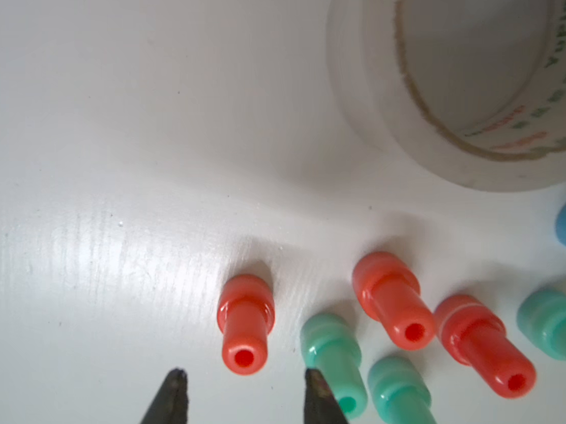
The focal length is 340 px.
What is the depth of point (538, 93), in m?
0.133
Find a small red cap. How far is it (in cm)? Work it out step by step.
Pixel: (476, 341)
Endpoints: (468, 365), (504, 326)
Apparent span = √((504 - 468)² + (365 - 326)²) = 53 px
Real span ≈ 2.3 cm
Distance from the camera = focal length × real span / apparent span = 340 × 2.3 / 53 = 14.8 cm
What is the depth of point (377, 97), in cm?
10.1
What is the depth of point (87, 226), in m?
0.154
